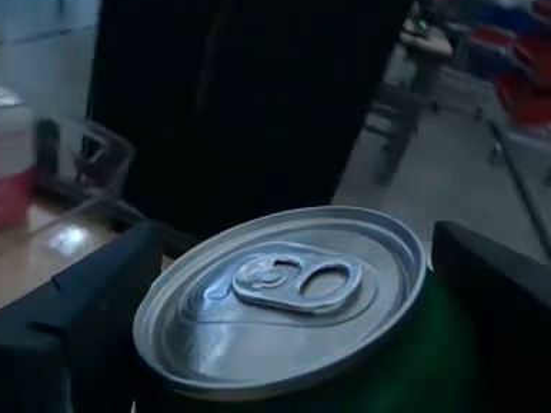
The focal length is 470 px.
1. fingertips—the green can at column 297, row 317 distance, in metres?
My estimate: 0.029 m.
